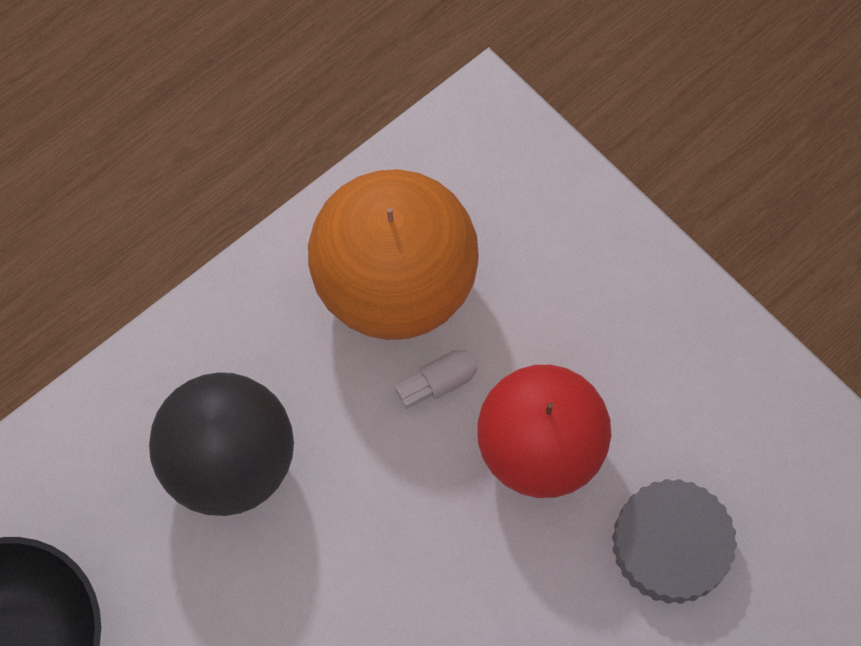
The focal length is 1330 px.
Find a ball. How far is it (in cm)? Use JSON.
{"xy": [221, 444], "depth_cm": 58.7}
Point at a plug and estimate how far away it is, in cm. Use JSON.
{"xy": [438, 378], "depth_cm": 65.2}
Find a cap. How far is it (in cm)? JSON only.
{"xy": [674, 541], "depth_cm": 62.0}
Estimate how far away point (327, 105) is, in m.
1.583
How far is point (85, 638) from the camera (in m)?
0.607
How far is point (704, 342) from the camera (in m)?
0.673
